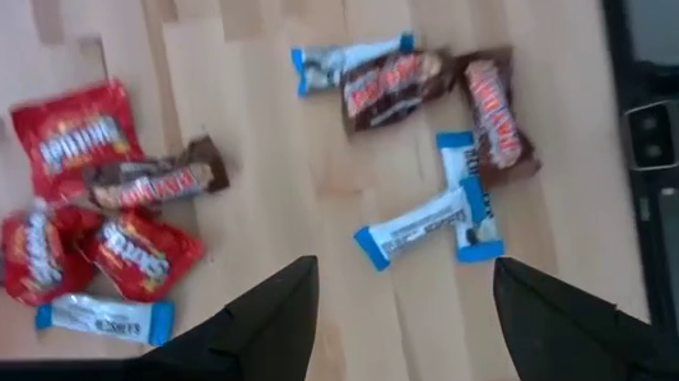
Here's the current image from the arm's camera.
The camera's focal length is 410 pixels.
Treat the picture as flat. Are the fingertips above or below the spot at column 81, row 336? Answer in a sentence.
In the picture, the fingertips are above the spot at column 81, row 336.

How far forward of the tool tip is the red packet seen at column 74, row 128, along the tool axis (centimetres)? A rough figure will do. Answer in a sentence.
The axial distance from the jaws to the red packet seen at column 74, row 128 is 19cm.

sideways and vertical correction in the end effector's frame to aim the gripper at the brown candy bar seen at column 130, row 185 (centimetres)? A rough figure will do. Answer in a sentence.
The in-plane displacement from the gripper axis to the brown candy bar seen at column 130, row 185 amounts to 17cm left and 3cm down.

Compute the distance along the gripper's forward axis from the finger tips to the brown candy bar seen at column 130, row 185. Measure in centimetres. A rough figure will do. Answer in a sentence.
The approach depth from the fingertips to the brown candy bar seen at column 130, row 185 is about 17cm.

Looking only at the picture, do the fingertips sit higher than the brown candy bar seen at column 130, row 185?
No.

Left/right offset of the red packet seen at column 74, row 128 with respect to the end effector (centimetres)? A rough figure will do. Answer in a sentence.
Taken left-right from the claw, the red packet seen at column 74, row 128 is located 22cm left.

